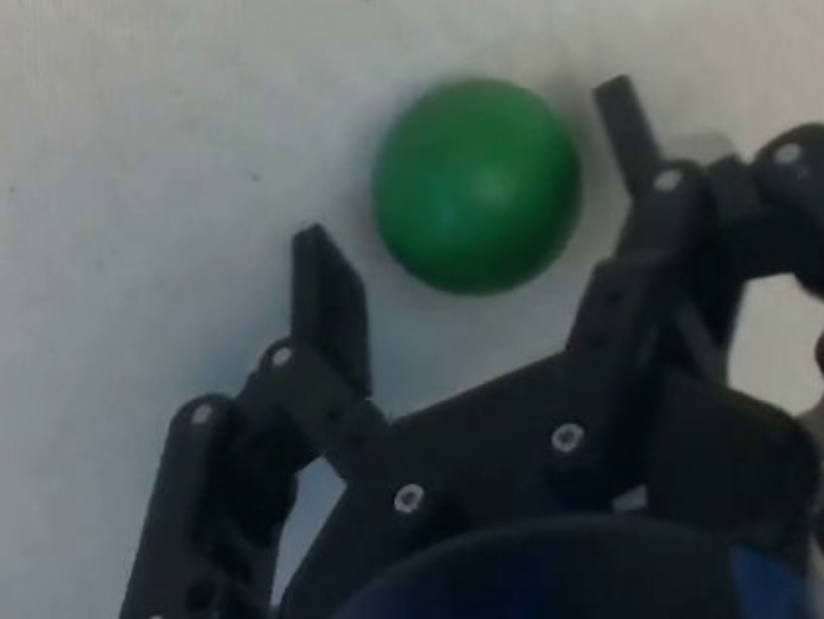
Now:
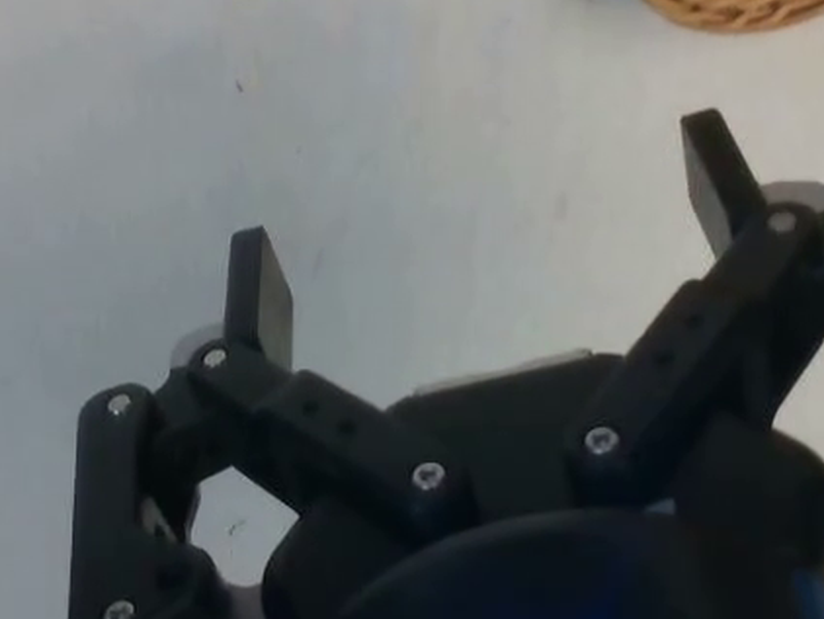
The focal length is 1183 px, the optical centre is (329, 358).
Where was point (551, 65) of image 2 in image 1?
out of view
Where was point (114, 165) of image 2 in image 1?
out of view
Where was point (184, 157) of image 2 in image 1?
out of view
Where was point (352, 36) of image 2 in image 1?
out of view
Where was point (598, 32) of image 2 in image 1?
out of view
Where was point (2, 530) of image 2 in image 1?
out of view
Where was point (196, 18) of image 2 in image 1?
out of view
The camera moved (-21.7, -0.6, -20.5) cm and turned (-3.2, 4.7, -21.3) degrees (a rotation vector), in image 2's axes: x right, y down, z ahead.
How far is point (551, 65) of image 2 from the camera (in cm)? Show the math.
Same point in image 1: out of view, so can't triangulate
Depth by eye ≈ 42.2 cm
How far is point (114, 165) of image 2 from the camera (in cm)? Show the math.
Same point in image 1: out of view, so can't triangulate
Depth by eye ≈ 45.5 cm
